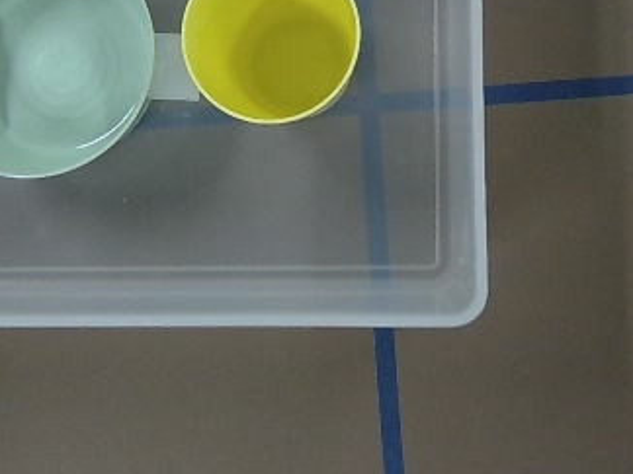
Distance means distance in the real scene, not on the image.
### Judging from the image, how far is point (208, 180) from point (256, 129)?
Between point (208, 180) and point (256, 129), the distance is 1.4 inches.

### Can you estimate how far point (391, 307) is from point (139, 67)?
The 3D distance between point (139, 67) and point (391, 307) comes to 7.5 inches.

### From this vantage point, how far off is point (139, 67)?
Seen from the camera, point (139, 67) lies at a depth of 18.6 inches.

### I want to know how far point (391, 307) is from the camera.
The camera sees point (391, 307) at a depth of 15.3 inches.

